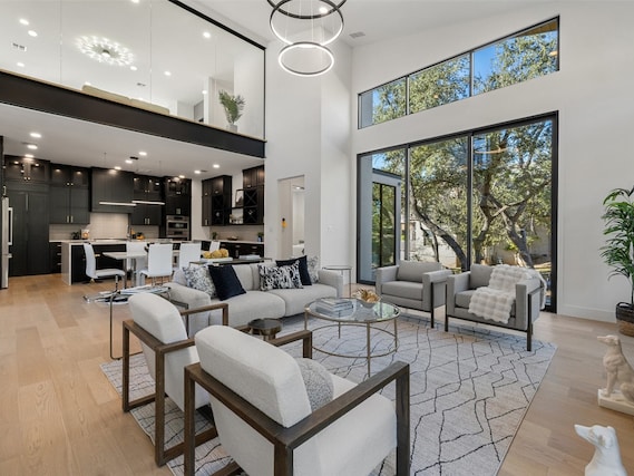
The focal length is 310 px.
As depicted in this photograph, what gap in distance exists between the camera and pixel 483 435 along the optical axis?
1873 mm

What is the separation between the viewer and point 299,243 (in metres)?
8.13

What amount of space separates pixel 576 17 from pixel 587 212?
2.69 meters

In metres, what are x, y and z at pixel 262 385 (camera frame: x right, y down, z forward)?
(-0.17, 0.46, 0.97)

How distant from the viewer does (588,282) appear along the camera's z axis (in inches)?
168

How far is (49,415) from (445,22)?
7.39 m

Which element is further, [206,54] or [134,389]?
[206,54]

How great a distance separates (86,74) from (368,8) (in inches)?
278

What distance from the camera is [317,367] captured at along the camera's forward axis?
4.22ft

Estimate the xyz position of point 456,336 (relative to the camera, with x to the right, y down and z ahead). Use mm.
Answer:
(1583, 1116, 3585)

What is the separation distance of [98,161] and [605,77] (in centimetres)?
982

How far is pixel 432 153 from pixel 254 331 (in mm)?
4929

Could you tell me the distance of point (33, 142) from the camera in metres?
6.02

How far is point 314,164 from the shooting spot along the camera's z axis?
646 cm

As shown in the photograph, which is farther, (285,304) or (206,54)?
(206,54)

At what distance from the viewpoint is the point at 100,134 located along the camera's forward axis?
5.42m

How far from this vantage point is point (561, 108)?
4480mm

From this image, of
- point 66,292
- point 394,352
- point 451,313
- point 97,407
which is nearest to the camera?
point 97,407

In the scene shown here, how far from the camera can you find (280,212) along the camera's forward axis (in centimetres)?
722

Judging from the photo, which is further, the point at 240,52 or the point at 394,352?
the point at 240,52

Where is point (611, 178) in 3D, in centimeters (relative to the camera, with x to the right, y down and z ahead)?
(381, -76, 411)

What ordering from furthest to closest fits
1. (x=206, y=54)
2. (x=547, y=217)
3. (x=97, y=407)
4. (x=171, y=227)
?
(x=171, y=227), (x=206, y=54), (x=547, y=217), (x=97, y=407)

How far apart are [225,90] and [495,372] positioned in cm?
895
